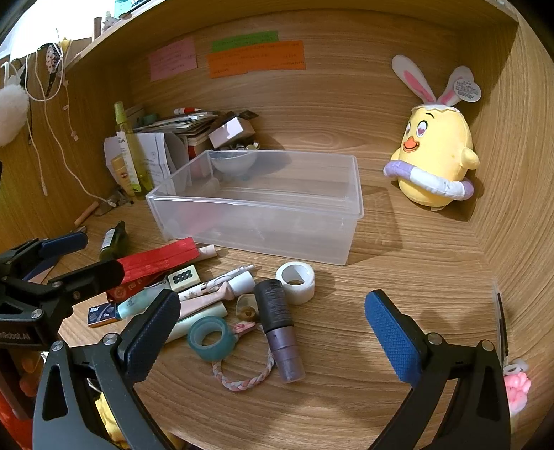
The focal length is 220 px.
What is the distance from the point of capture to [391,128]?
0.370m

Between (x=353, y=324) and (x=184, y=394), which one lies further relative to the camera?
(x=353, y=324)

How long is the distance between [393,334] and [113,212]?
514 millimetres

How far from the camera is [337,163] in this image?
32.4 cm

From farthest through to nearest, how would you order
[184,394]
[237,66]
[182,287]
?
[237,66] > [182,287] > [184,394]

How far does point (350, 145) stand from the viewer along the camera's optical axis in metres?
0.419

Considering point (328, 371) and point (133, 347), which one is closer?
point (133, 347)

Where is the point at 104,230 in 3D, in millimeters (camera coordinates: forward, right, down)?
(332, -337, 9)

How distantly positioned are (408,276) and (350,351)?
11.6 centimetres

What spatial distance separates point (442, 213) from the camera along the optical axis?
0.302m

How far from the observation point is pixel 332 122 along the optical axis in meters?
0.401

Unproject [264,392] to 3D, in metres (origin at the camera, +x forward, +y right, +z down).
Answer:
(0.136, -0.009, 0.132)

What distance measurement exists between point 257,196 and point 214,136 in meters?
0.159

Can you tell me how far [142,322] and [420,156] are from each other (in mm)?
360

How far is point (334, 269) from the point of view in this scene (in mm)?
237

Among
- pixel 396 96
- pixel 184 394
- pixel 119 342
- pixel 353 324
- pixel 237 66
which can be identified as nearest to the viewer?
pixel 119 342

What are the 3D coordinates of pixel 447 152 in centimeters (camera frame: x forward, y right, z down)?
(23.1, 24.4, -10.5)

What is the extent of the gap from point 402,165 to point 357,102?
17.4 centimetres

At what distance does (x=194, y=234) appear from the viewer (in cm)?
27.8

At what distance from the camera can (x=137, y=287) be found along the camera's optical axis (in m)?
0.211

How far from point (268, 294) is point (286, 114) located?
37.5 centimetres

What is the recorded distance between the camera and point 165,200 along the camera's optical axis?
0.802 ft

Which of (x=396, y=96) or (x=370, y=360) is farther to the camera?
(x=396, y=96)
